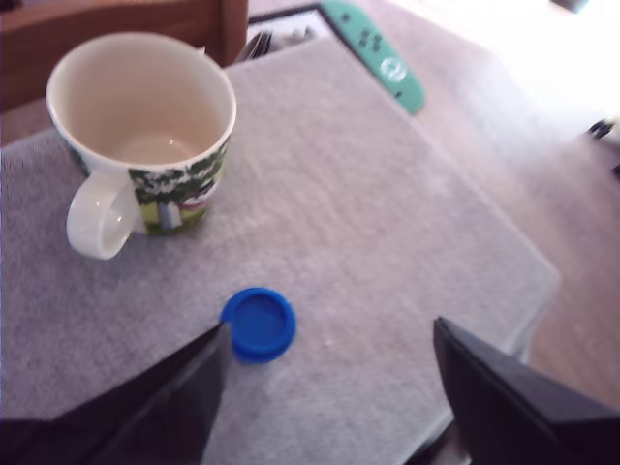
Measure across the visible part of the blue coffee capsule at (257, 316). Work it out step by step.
True span ≈ 3.5 cm
Opposite edges: (246, 289), (275, 359)
Apparent span = √((275 − 246)² + (359 − 289)²) = 76 px
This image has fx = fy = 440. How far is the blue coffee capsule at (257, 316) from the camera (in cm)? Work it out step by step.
Distance = focal length × true span ÷ apparent span = 440 × 3.5 ÷ 76 = 20.3 cm
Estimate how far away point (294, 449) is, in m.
0.224
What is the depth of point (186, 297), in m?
0.240
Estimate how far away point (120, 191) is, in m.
0.192
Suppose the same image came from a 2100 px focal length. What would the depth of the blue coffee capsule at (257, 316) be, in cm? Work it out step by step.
Distance = focal length × true span ÷ apparent span = 2100 × 3.5 ÷ 76 = 96.7 cm
